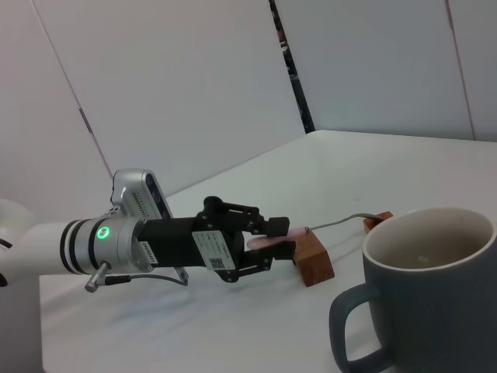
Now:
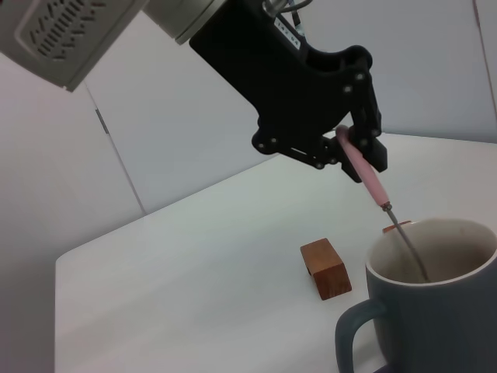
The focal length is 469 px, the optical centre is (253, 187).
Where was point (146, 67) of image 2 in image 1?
[129, 67]
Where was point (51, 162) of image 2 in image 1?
[34, 161]
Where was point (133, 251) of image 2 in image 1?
hidden
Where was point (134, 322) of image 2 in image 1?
[122, 314]
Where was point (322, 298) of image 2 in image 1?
[306, 285]
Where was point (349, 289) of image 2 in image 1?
[332, 276]
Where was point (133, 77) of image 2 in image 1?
[117, 76]
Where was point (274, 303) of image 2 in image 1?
[260, 291]
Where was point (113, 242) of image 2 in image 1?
hidden
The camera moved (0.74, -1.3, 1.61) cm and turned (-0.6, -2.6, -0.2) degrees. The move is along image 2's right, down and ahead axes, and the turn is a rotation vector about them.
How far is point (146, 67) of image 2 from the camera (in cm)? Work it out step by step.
Match in image 1: (129, 67)
Lens distortion: small
With the camera's turn undone = (129, 67) rotated by (0.6, 2.6, 0.2) degrees = (152, 63)
Parallax in x = 152 - 146 = 6 px, too small to triangulate
Estimated depth ≈ 82.6 cm
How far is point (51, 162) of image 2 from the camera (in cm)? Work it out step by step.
Match in image 1: (34, 161)
Lens distortion: small
With the camera's turn undone = (34, 161) rotated by (0.6, 2.6, 0.2) degrees = (59, 156)
Parallax in x = 59 - 51 = 8 px, too small to triangulate
Estimated depth ≈ 80.0 cm
